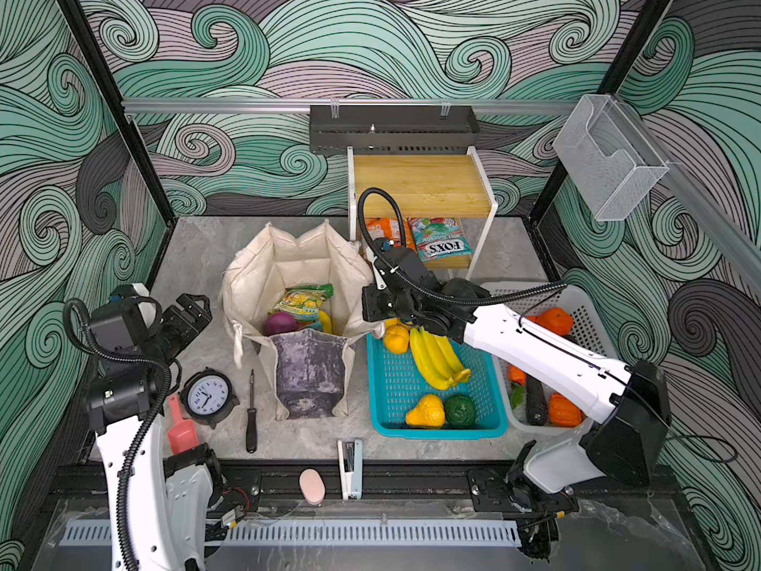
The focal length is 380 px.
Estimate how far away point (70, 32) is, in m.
0.819
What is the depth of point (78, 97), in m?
0.840
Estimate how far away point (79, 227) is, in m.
0.849
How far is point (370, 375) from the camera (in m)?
0.798
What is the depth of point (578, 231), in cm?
107.2
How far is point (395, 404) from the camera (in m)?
0.862
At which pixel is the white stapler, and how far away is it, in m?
(350, 452), 0.773 m
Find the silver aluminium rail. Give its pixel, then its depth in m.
(551, 107), 0.965 m
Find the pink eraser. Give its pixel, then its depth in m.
(311, 484), 0.743 m
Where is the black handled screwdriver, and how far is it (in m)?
(252, 416), 0.836 m
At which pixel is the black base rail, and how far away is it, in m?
(262, 488), 0.759 m
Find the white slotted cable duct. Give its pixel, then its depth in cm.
(332, 532), 71.5 cm
